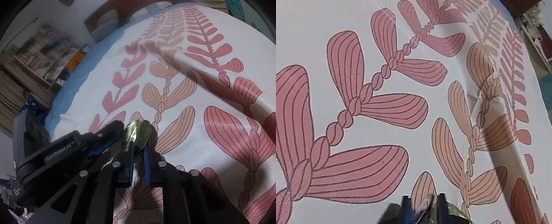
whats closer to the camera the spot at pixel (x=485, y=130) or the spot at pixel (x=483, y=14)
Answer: The spot at pixel (x=485, y=130).
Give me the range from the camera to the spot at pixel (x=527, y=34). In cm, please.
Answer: 143.1 cm.
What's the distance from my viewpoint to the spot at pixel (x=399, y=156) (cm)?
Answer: 13.2 cm.
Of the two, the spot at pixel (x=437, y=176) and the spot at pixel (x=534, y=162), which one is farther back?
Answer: The spot at pixel (x=534, y=162).
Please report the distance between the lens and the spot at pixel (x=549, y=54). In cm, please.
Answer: 160.0 cm.
